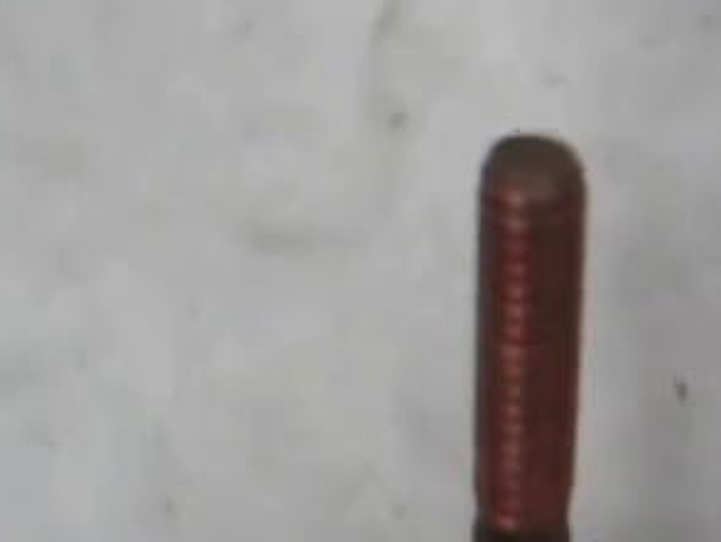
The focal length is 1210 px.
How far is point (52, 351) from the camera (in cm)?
14.4
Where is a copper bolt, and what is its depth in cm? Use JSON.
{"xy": [533, 180], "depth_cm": 8.8}
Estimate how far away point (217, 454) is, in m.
0.145
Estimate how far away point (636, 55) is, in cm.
12.1
